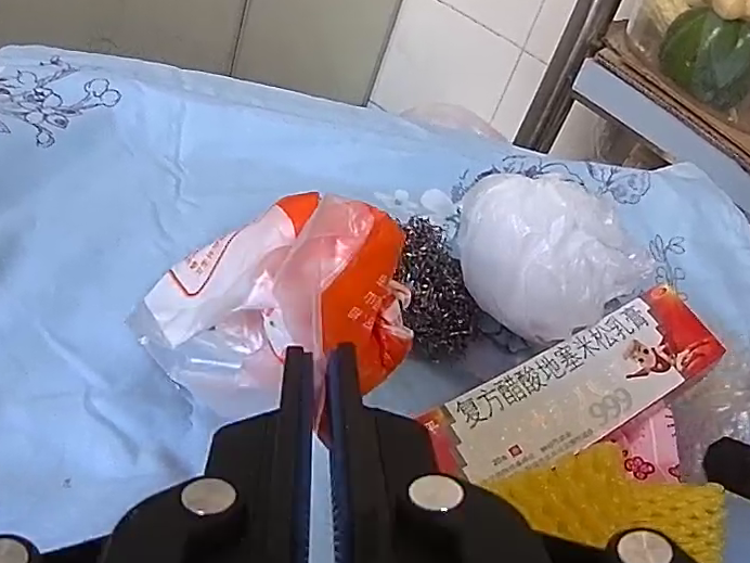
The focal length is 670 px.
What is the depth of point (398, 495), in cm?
8.1
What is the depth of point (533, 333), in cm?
22.1
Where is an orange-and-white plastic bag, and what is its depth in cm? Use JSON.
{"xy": [305, 277], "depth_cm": 13.5}
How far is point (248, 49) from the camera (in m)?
0.970
